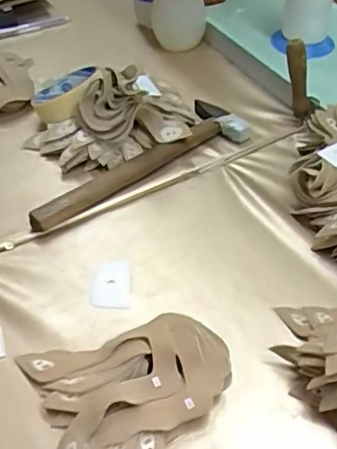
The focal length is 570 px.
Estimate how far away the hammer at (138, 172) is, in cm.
60.4
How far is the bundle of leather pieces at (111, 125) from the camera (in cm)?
61.5
